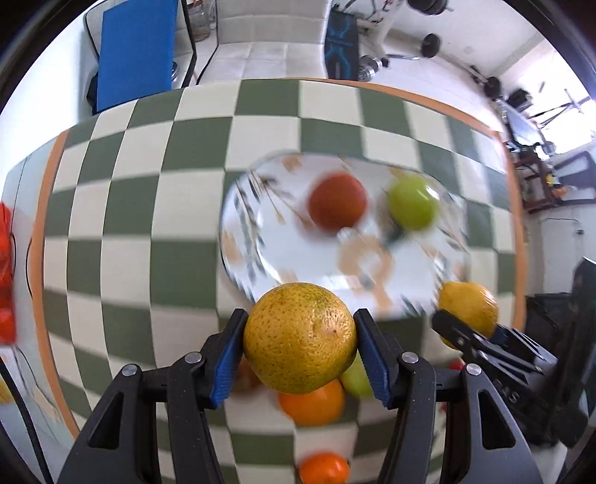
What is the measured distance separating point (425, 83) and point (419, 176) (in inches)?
69.10

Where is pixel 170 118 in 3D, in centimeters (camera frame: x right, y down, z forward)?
(-16.7, -17.3, 22.3)

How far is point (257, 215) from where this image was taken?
0.714 ft

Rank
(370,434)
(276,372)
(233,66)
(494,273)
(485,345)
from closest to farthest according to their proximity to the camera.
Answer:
(276,372) < (485,345) < (370,434) < (494,273) < (233,66)

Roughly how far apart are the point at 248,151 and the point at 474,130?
0.408 metres

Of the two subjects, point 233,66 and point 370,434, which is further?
point 233,66

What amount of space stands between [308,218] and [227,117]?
0.162 meters

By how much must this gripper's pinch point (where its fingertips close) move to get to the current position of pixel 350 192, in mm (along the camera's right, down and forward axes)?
(42, -85, 51)

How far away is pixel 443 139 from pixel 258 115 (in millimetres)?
276

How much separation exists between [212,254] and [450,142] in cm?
37.6

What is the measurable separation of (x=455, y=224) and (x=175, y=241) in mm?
326

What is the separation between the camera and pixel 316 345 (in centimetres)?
8.5

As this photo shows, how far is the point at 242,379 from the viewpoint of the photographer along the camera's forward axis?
163 mm

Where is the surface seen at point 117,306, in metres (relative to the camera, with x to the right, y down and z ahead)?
(-0.214, 0.064, 0.200)

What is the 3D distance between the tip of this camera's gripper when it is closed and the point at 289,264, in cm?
9.4

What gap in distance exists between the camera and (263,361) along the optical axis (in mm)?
86

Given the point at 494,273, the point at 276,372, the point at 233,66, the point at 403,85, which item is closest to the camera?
the point at 276,372

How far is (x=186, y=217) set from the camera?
0.219 meters

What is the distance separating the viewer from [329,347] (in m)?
0.086

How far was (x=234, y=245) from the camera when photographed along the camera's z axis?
0.201 m

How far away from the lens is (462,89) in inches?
50.28

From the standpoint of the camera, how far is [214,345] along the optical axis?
8.1 centimetres

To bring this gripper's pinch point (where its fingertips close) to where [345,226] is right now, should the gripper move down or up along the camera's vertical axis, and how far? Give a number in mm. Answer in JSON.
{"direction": "up", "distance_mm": 57}

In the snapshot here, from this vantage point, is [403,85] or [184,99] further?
[403,85]

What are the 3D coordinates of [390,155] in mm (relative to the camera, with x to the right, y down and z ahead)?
(116, -124, 254)

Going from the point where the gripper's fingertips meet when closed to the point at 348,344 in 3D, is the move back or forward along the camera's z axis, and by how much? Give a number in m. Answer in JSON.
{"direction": "back", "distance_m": 0.039}

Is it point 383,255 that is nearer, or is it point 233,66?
point 383,255
